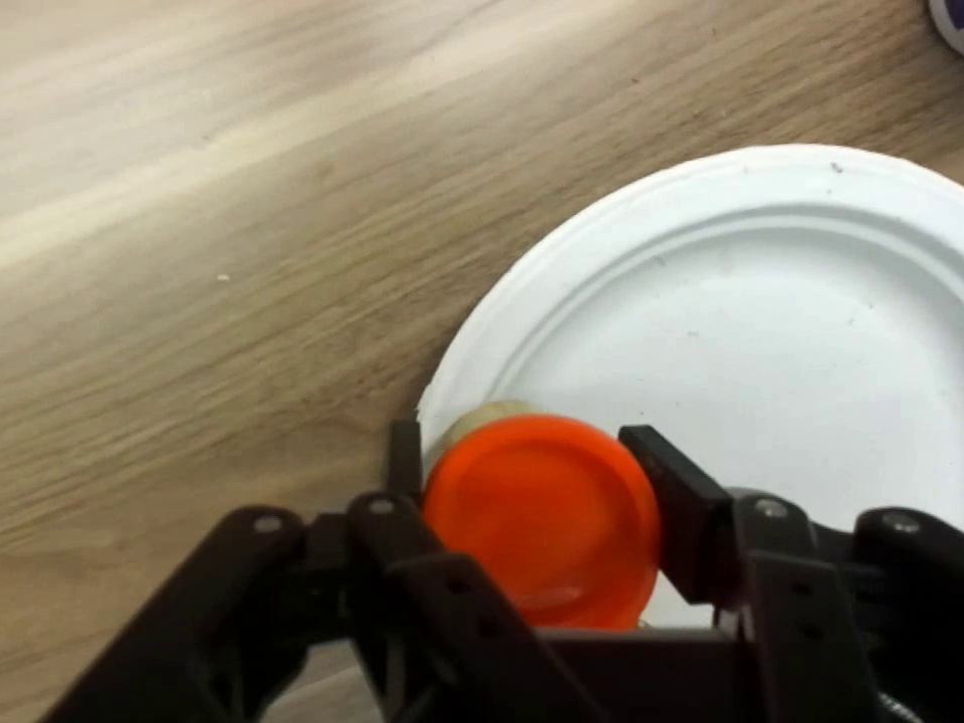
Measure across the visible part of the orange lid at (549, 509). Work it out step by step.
Real size ≈ 4.8 cm
Edges: (467, 433), (647, 600)
Size in the image = √((647 − 467)² + (600 − 433)²) = 246 px
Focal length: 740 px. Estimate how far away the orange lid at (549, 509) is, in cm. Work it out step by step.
Distance = focal length × real size ÷ size in the image = 740 × 4.8 ÷ 246 = 14.4 cm
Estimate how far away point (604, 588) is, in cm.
14.6
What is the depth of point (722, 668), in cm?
9.0
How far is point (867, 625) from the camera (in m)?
0.115
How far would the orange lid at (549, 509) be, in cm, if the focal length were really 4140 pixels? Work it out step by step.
Distance = focal length × real size ÷ size in the image = 4140 × 4.8 ÷ 246 = 80.8 cm
